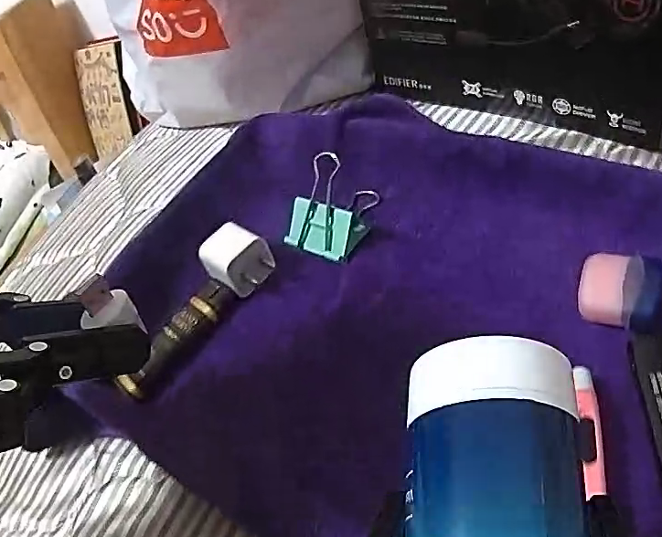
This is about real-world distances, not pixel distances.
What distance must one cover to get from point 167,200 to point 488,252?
0.249 m

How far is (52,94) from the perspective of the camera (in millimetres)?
817

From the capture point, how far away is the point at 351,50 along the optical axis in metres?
0.402

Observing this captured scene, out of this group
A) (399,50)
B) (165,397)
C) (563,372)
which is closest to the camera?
(563,372)

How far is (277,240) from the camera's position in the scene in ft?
1.060

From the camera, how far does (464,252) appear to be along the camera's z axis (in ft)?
0.906

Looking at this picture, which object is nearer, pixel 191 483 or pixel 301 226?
pixel 191 483

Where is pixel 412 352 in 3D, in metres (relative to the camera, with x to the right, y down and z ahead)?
(0.036, 0.037, 0.245)

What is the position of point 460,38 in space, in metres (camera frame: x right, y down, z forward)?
(0.074, -0.151, 0.338)

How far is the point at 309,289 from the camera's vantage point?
290 millimetres

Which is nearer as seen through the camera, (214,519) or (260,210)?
(214,519)

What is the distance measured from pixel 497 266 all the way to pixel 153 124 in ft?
1.259

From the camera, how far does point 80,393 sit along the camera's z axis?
0.255 meters

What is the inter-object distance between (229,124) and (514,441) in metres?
0.417

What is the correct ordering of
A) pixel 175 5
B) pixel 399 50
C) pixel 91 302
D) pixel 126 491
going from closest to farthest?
pixel 91 302
pixel 126 491
pixel 175 5
pixel 399 50

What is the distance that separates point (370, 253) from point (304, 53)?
18.2cm

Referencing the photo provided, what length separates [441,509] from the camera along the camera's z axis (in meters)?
0.089

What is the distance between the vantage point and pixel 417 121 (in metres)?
0.321

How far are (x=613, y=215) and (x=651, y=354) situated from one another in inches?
3.24

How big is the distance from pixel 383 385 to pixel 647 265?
0.127 meters

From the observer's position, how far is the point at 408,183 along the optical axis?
1.032 feet

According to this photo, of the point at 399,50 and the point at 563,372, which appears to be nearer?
the point at 563,372

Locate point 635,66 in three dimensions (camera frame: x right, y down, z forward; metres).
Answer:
(0.162, -0.123, 0.273)
